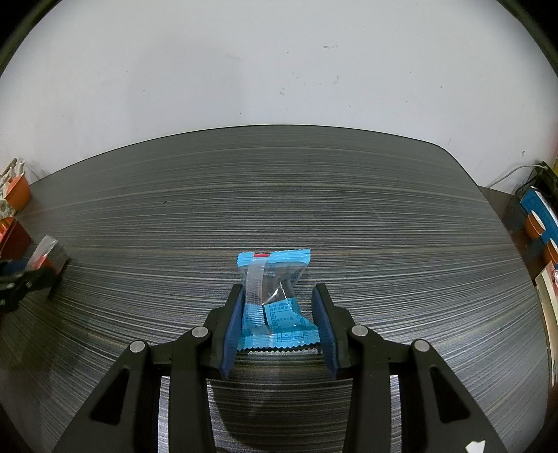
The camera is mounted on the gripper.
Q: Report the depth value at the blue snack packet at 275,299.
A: 3.9 inches
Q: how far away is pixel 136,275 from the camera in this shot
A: 5.4 inches
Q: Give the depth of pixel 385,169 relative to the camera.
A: 8.8 inches
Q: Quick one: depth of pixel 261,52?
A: 8.2 inches
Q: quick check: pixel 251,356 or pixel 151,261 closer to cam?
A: Pixel 251,356
